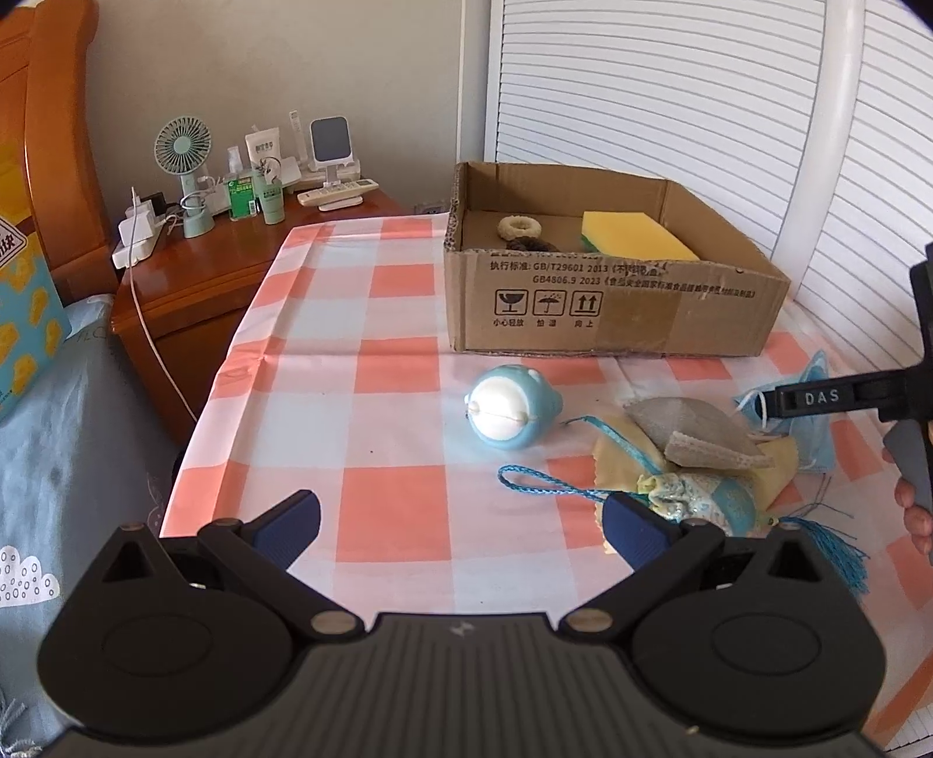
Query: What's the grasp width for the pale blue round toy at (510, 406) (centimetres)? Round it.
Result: 4
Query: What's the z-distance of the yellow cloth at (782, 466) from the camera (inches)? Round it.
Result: 8
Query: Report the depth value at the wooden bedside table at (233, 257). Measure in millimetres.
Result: 531
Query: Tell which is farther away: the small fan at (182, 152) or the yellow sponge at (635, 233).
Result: small fan
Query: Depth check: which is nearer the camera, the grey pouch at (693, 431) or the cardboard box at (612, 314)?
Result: grey pouch
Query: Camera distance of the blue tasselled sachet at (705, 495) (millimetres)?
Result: 183
